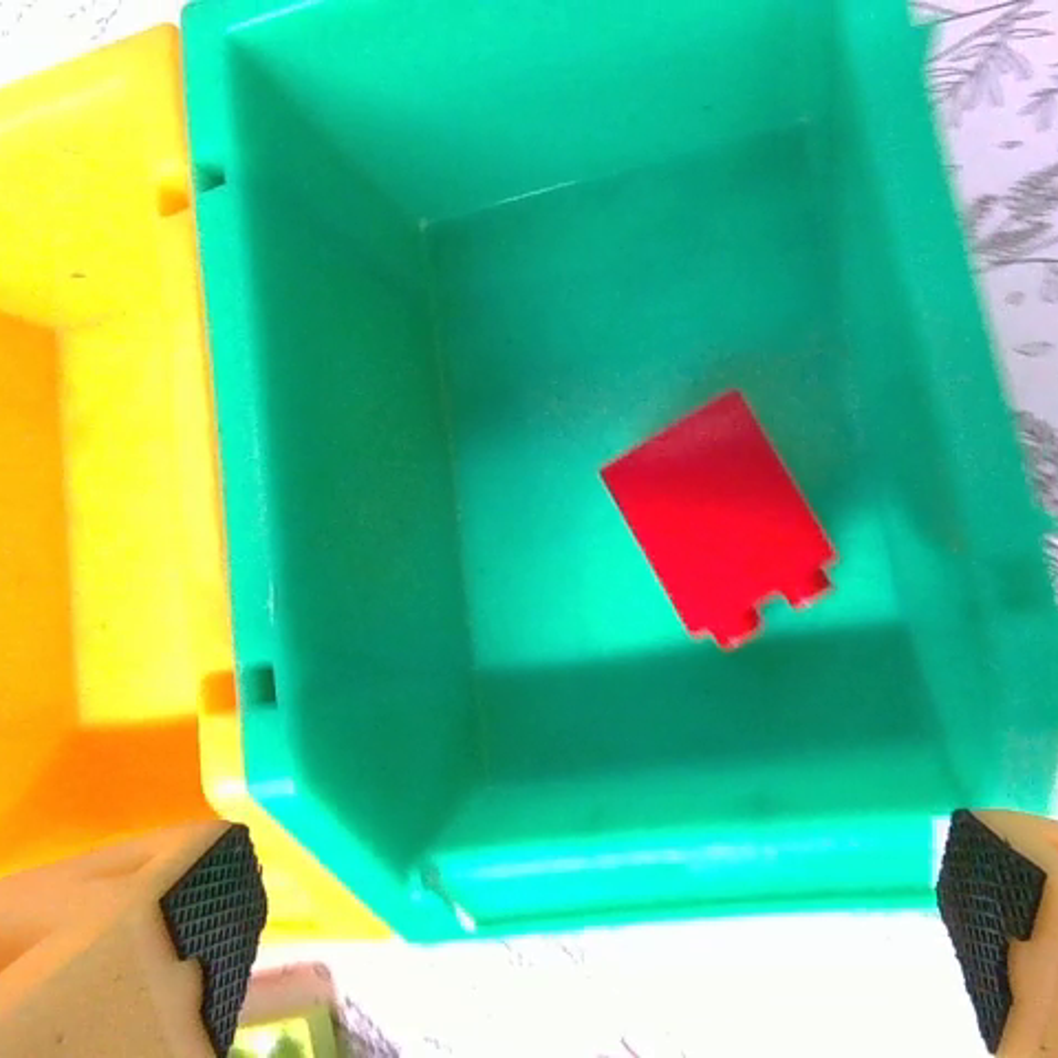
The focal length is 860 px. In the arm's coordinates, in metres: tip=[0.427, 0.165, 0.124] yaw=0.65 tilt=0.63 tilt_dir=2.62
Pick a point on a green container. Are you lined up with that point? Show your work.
Green container: pixel (508, 230)
Going straight down, the gripper lands at: (719, 751)
Error right in the image ~ -0.048 m
Error up in the image ~ 0.127 m
Image right, in the arm's axes = (cos(yaw), sin(yaw)) = (cos(0.65), sin(0.65)) = (0.796, 0.605)
Image up, in the arm's axes = (-sin(yaw), cos(yaw)) = (-0.605, 0.796)
Move = error right * image right + error up * image up = -0.048 * (0.796, 0.605) + 0.127 * (-0.605, 0.796) = (-0.115, 0.072) m
Target = tip + move = (0.427, 0.165) + (-0.115, 0.072) = (0.312, 0.237) m
Length of the move = sqrt((-0.115)**2 + 0.072**2) = 0.136 m
Lined up (within 0.02 m)? 0.136 >= 0.02, so no
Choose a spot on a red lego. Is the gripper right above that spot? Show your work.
Red lego: pixel (719, 516)
Going straight down, the gripper lands at: (719, 751)
Error right in the image ~ 0.005 m
Error up in the image ~ 0.046 m
Image right, in the arm's axes = (cos(yaw), sin(yaw)) = (cos(0.65), sin(0.65)) = (0.796, 0.605)
Image up, in the arm's axes = (-sin(yaw), cos(yaw)) = (-0.605, 0.796)
Move = error right * image right + error up * image up = 0.005 * (0.796, 0.605) + 0.046 * (-0.605, 0.796) = (-0.024, 0.040) m
Target = tip + move = (0.427, 0.165) + (-0.024, 0.040) = (0.403, 0.205) m
Length of the move = sqrt((-0.024)**2 + 0.040**2) = 0.047 m
Lined up (within 0.02 m)? 0.047 >= 0.02, so no
